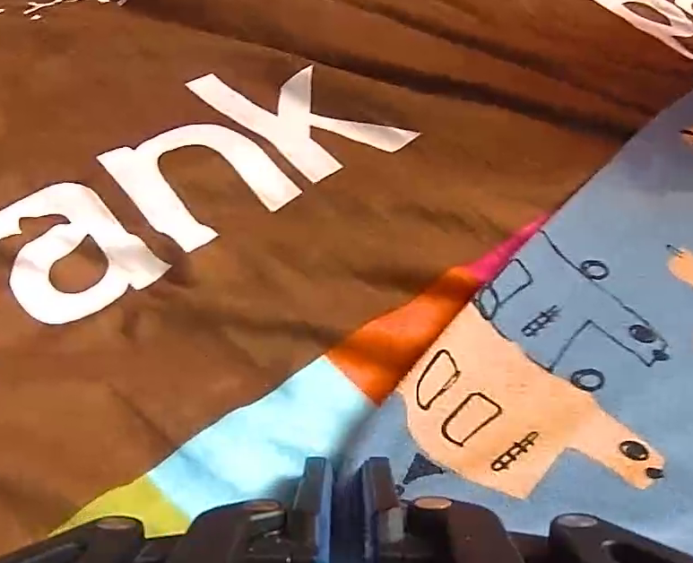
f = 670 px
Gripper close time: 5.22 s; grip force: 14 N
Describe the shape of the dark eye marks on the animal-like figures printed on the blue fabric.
They are roundish ovals.
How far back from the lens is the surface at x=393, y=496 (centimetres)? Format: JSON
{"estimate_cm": 12.0}
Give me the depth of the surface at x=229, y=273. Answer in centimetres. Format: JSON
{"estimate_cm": 19.9}
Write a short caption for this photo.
Gripper over brown and blue printed fabric
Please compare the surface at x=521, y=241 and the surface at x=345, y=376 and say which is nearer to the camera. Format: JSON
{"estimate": "surface at x=345, y=376"}
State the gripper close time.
5.22 s
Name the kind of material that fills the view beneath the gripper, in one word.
Fabric
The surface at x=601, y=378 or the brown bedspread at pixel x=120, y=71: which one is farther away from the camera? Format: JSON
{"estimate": "brown bedspread at pixel x=120, y=71"}
